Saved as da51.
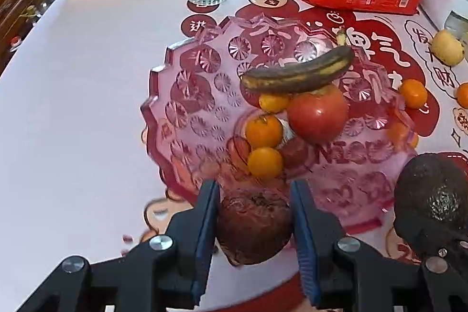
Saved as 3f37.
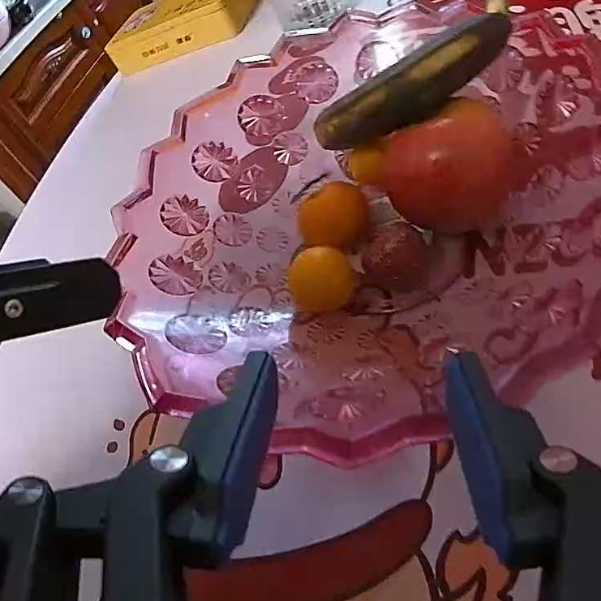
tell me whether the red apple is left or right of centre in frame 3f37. right
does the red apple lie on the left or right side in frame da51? right
